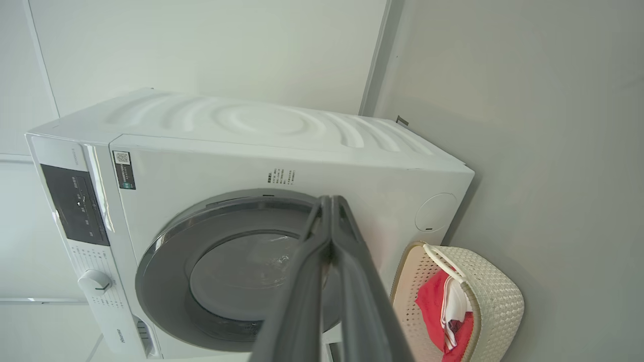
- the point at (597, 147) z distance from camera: 0.30 meters
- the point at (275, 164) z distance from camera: 0.38 meters
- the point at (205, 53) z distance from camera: 0.77 meters
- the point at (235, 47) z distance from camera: 0.78 meters
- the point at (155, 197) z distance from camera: 0.35 meters
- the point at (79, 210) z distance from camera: 0.34 meters
